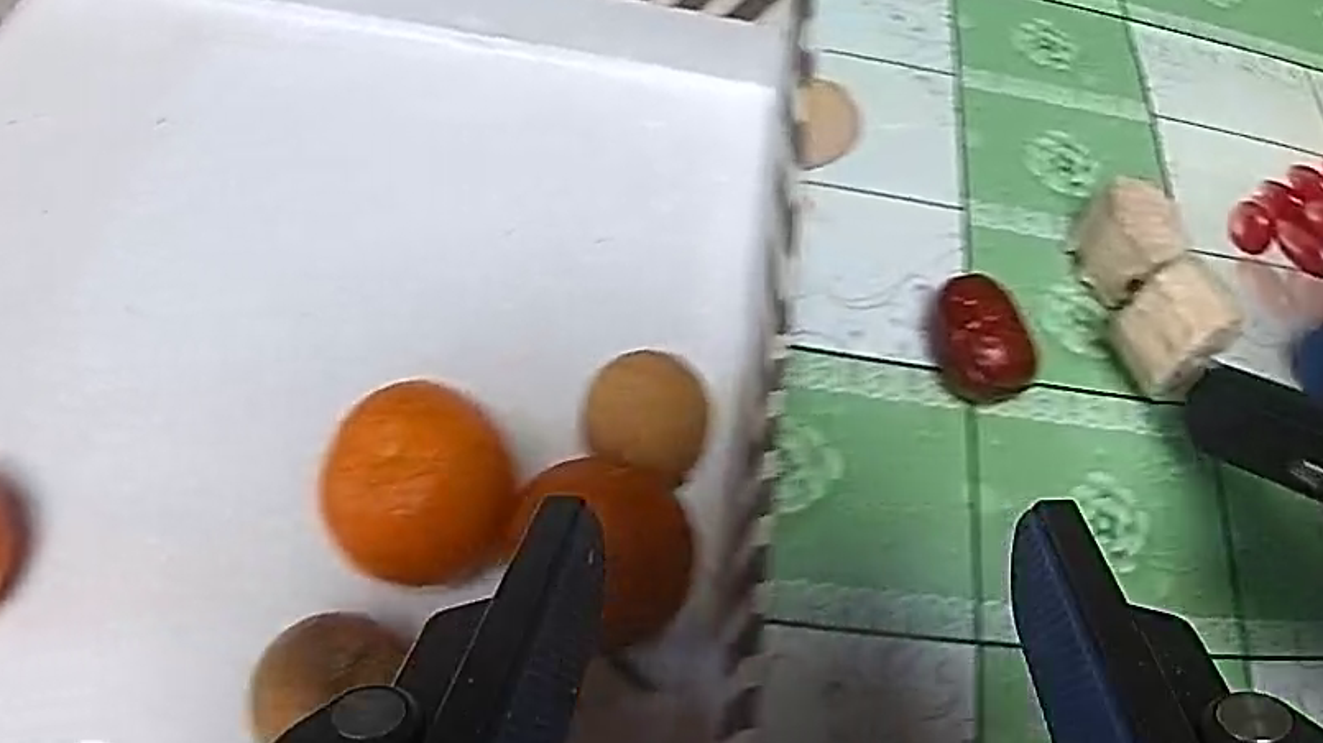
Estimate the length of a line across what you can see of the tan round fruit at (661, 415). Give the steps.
Real size ≈ 2.2 cm
Edges: (588, 387), (706, 433)
Size in pixels = √((706 - 588)² + (433 - 387)²) = 127 px
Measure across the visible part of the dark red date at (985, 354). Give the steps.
Real size ≈ 2.7 cm
Edges: (952, 280), (1005, 399)
Size in pixels = √((1005 - 952)² + (399 - 280)²) = 130 px
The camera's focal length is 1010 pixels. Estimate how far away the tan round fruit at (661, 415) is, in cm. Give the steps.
Depth = focal length × real size / size in pixels = 1010 × 2.2 / 127 = 17.5 cm
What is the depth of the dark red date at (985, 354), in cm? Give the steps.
Depth = focal length × real size / size in pixels = 1010 × 2.7 / 130 = 21.0 cm
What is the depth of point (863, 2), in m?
0.287
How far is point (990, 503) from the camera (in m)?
0.198
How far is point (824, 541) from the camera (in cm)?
18.7
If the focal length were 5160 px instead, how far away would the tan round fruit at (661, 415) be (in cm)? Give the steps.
Depth = focal length × real size / size in pixels = 5160 × 2.2 / 127 = 89.4 cm
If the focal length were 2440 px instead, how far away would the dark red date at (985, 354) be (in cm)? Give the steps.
Depth = focal length × real size / size in pixels = 2440 × 2.7 / 130 = 50.7 cm
